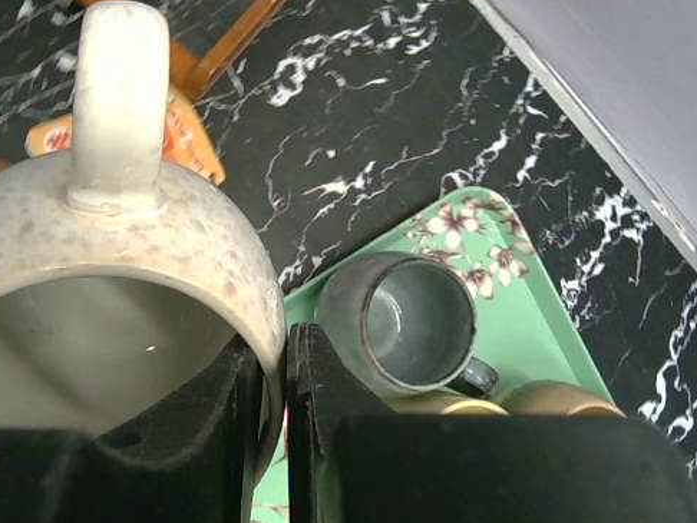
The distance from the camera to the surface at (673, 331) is 0.55 m.
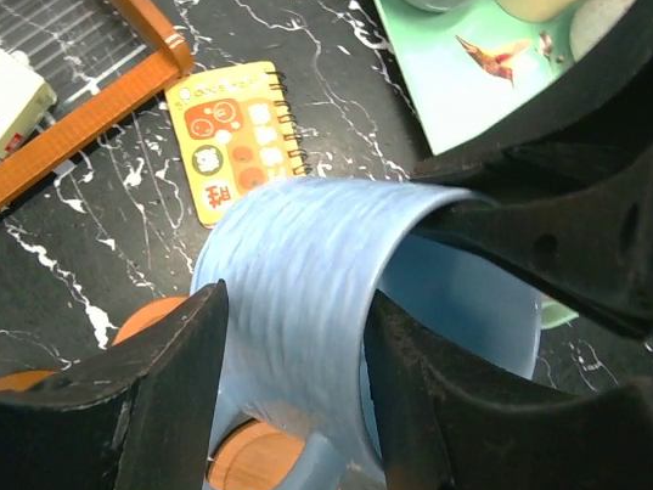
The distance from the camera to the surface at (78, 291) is 0.30 m.
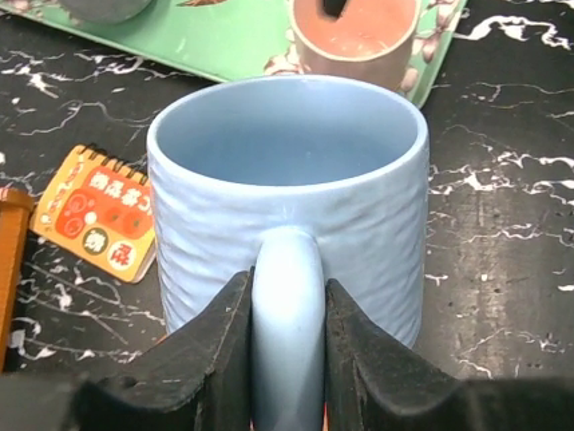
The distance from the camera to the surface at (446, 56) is 0.44 m.
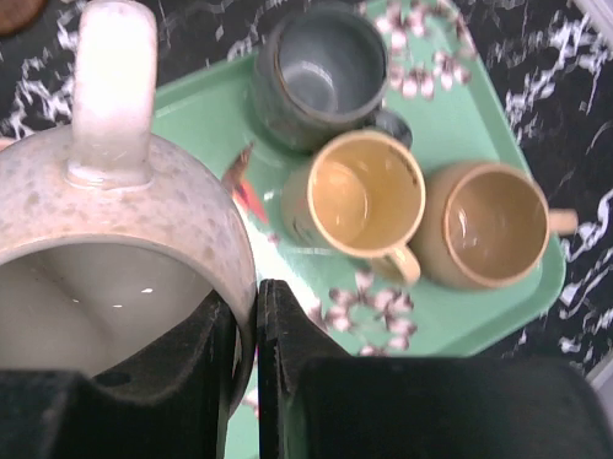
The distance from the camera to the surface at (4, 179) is 0.11 m.
